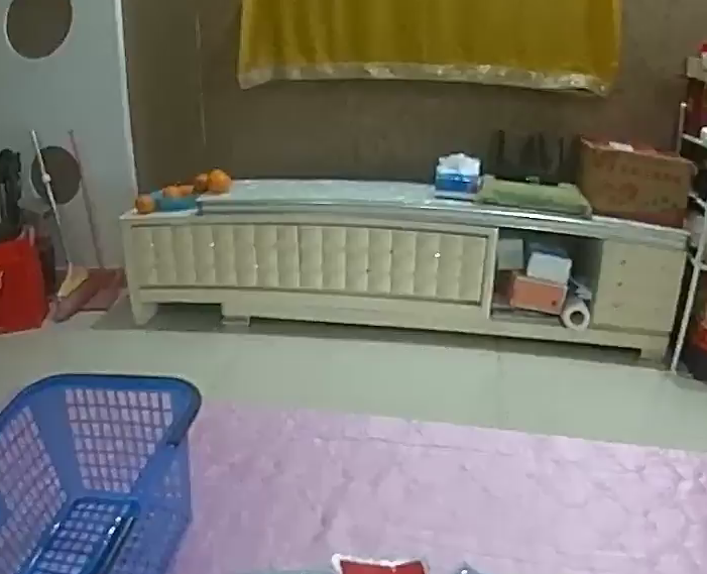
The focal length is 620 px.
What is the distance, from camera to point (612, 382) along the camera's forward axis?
5.254 ft

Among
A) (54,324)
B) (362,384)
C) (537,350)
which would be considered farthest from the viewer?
(54,324)

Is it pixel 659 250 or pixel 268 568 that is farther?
pixel 659 250

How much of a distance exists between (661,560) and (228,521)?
40.0 cm

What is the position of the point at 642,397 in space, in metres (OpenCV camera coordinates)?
(0.790, 0.261, 1.534)

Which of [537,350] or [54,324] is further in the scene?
[54,324]

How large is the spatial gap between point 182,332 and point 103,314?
37.0 cm

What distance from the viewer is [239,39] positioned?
6.246 ft

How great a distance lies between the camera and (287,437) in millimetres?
637

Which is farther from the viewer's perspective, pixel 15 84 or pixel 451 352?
pixel 15 84

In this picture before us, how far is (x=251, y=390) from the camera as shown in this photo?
1.54 metres

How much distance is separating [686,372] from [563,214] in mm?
610

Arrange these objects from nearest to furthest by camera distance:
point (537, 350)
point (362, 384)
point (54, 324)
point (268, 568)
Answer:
point (268, 568)
point (362, 384)
point (537, 350)
point (54, 324)

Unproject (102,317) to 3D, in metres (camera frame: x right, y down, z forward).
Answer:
(-0.849, 0.074, 1.990)

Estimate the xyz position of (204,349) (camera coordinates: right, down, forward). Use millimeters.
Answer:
(-429, 173, 1744)

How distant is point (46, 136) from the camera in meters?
2.04

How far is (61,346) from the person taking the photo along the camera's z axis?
5.924ft

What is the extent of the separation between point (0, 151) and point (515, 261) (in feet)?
6.16

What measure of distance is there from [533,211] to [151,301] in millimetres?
1177

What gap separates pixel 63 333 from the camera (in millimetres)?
1887

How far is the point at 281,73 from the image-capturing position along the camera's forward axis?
6.054 ft

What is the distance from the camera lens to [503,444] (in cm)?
63.2

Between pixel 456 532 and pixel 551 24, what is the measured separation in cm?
164.2
